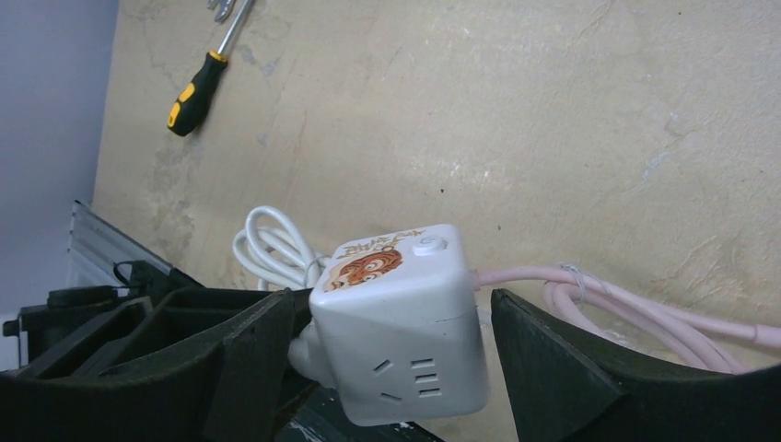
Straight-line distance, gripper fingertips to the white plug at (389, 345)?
Distance is 0.021 m.
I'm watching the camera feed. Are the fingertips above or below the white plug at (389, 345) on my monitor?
In the photo, the fingertips are above the white plug at (389, 345).
